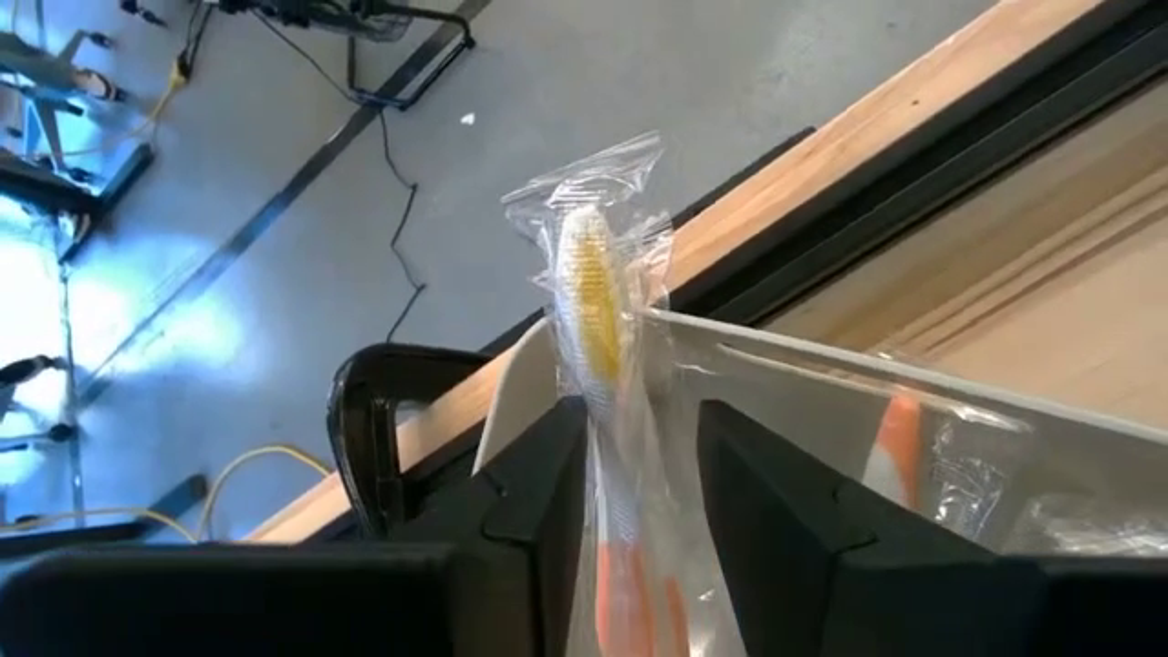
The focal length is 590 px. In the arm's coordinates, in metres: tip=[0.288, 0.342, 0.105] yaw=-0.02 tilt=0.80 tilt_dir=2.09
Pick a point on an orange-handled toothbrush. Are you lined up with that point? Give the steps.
Orange-handled toothbrush: at (594, 311)
Where the gripper would land if it went straight down: (642, 436)
Gap right in the picture ≈ -0.004 m
Gap up in the picture ≈ 0.022 m
Picture right, in the arm's axes = (cos(yaw), sin(yaw)) = (cos(-0.02), sin(-0.02)) = (1.000, -0.020)
Picture up, in the arm's axes = (-sin(yaw), cos(yaw)) = (0.020, 1.000)
Move = gap right × picture right + gap up × picture up = -0.004 × (1.000, -0.020) + 0.022 × (0.020, 1.000) = (-0.004, 0.022) m
Target = tip + move = (0.288, 0.342) + (-0.004, 0.022) = (0.284, 0.364) m
Length of the move = √((-0.004)² + 0.022²) = 0.022 m
Lined up (within 0.02 m)? 0.022 ≥ 0.02, so no
